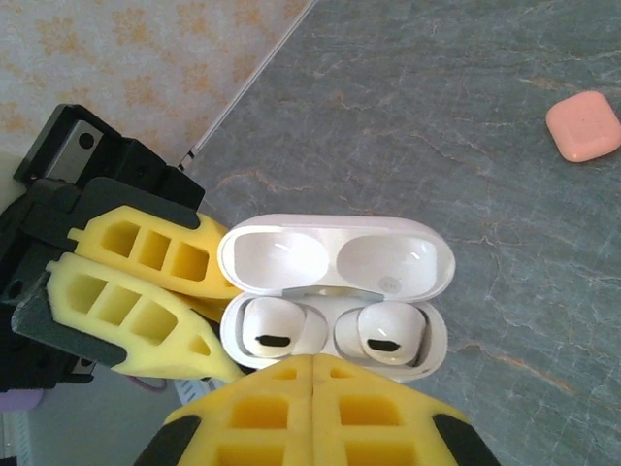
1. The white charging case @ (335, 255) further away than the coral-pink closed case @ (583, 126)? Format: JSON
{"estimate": false}
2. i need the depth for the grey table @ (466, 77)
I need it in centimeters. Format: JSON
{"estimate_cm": 40.9}
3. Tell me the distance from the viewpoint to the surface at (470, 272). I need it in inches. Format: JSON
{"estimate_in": 13.6}
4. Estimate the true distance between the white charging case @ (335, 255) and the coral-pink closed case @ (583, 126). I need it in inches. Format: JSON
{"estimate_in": 12.7}
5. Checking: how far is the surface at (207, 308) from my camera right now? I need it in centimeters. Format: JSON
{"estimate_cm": 11.7}
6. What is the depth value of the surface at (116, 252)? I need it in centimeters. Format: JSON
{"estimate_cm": 11.7}
